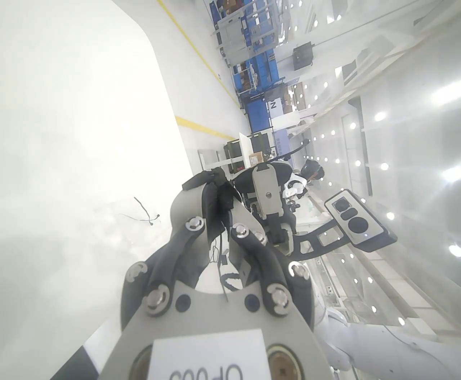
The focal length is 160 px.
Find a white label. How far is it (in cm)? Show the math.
Pixel: (236, 355)
Edge pixels: (152, 354), (266, 354)
Apparent size = 266 - 152 = 114 px
Real size ~ 3.2 cm
Distance from the camera = focal length * real size / apparent size = 160 * 3.2 / 114 = 4.5 cm
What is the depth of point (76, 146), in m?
0.247
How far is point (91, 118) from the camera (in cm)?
27.4
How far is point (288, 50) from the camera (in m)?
4.685
